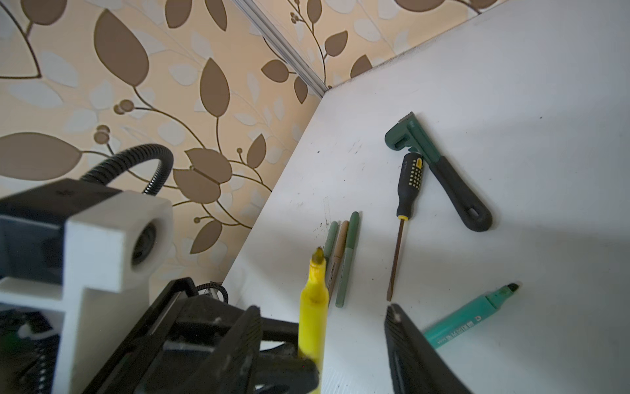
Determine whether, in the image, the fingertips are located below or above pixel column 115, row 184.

below

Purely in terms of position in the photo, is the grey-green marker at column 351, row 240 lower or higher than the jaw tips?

higher

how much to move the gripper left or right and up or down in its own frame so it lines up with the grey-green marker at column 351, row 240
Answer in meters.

right by 0.047; down by 0.130

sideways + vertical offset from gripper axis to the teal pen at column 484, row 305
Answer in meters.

right by 0.142; down by 0.082

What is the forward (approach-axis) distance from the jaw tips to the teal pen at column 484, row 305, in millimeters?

66

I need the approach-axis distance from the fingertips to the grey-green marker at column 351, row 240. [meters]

0.211

